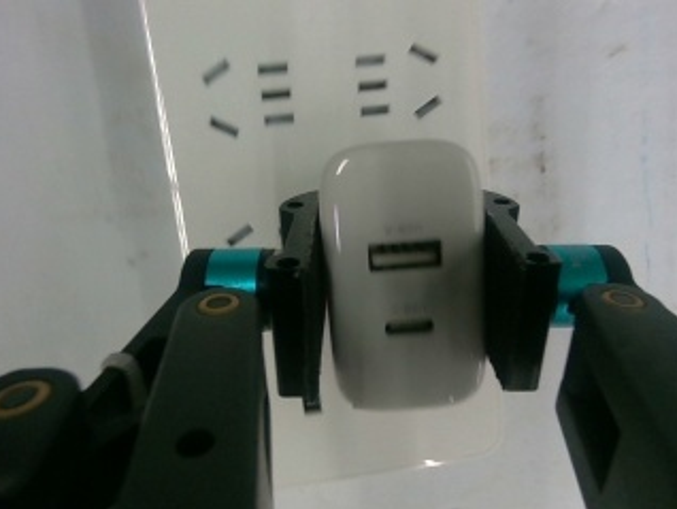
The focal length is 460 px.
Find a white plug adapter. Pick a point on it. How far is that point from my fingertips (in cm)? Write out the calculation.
Where the fingertips would meet: pixel (393, 282), depth ≈ 11.2 cm
White plug adapter: pixel (399, 188), depth ≈ 8.3 cm
Forward = object depth − fingertip depth = 8.3 − 11.2 = -2.9 cm
Right of the fingertips ≈ -0.1 cm
Down from the fingertips ≈ -1.8 cm
Distance = √(forward² + right² + down²) = √((-2.9)² + (-0.1)² + (-1.8)²) = 3.4 cm
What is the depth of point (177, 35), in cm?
11.5
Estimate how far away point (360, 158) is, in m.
0.083
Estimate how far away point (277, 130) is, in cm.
12.1
